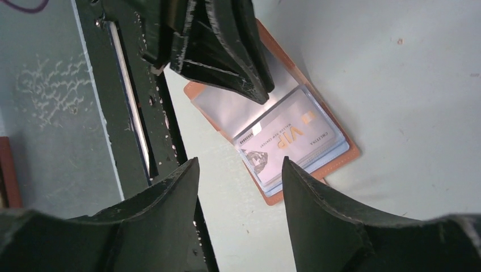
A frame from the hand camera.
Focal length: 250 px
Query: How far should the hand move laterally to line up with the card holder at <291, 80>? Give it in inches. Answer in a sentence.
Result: The left-right offset of the card holder at <291, 80> with respect to the end effector is 1.9 in to the right.
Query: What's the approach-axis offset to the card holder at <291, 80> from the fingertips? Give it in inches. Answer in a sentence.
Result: To be level with the card holder at <291, 80>, the gripper must still advance 4.1 in.
